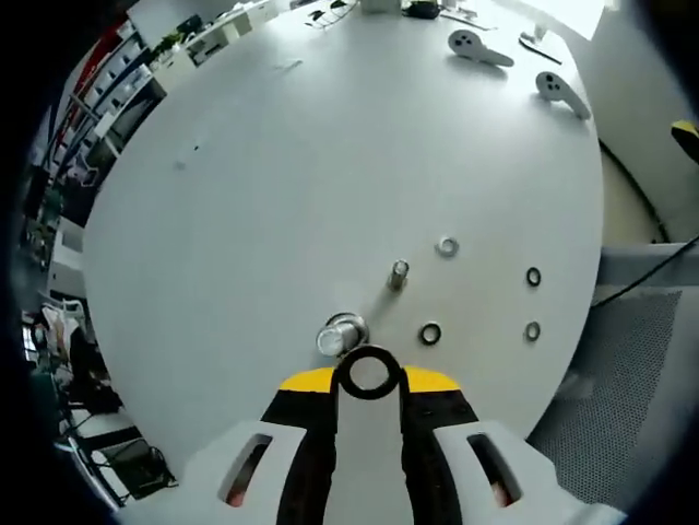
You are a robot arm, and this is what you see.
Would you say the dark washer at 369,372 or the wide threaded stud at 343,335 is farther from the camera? I think the dark washer.
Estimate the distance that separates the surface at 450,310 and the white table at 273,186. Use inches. Approximately 8.7 in.
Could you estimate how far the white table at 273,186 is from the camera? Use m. About 0.233 m from the camera.
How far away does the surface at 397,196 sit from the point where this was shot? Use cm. That's 21.6 cm.
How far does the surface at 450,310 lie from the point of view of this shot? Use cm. It's about 18.9 cm away.
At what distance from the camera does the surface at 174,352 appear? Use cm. It's roughly 20.2 cm from the lens.
